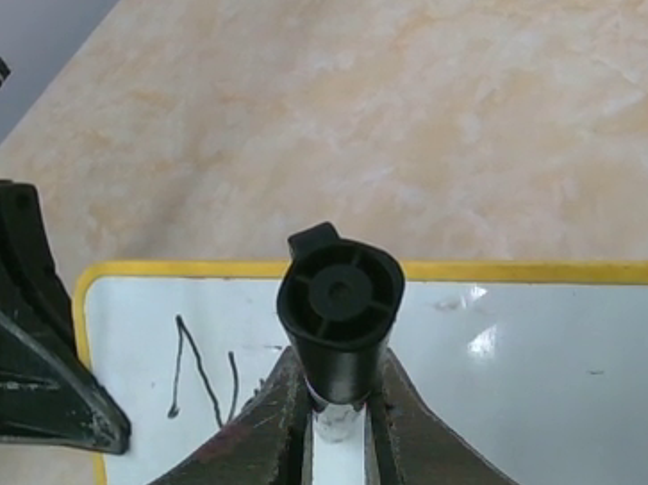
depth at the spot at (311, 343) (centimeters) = 8.2
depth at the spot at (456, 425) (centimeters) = 20.0
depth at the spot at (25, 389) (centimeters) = 28.3
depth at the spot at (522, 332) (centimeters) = 18.8
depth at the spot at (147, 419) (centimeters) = 26.6
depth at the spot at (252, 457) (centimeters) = 9.0
